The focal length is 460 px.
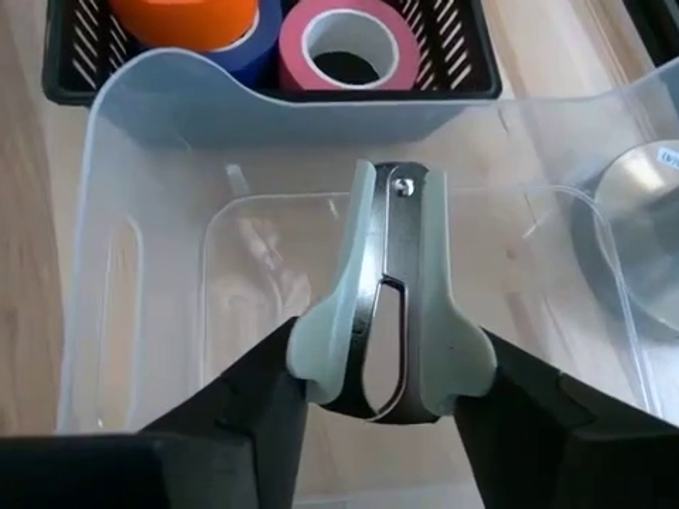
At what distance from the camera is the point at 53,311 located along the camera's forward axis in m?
0.17

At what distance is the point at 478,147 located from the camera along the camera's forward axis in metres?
0.23

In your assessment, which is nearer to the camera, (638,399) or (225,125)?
(225,125)

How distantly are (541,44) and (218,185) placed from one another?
193 mm

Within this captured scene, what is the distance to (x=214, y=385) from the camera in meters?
0.07

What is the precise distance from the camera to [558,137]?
23.6cm

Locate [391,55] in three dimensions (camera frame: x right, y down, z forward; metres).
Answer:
(0.023, -0.087, 0.202)

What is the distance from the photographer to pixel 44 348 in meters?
0.17

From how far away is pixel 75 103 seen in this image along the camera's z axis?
14.3 centimetres

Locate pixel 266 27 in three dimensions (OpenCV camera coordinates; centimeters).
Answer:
(-3.1, -9.6, 19.4)

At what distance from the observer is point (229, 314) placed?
0.18 meters

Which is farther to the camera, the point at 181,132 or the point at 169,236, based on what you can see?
the point at 169,236

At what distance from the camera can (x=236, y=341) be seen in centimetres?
18.2

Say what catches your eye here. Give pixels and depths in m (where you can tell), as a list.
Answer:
- pale green staple remover [389,306]: 0.094 m
- clear bin [132,212]

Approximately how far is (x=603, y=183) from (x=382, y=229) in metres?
0.17

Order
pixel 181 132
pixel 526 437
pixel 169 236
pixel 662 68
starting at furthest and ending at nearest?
pixel 662 68
pixel 169 236
pixel 181 132
pixel 526 437

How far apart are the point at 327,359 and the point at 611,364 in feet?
0.58

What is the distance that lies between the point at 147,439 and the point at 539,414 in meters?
0.05
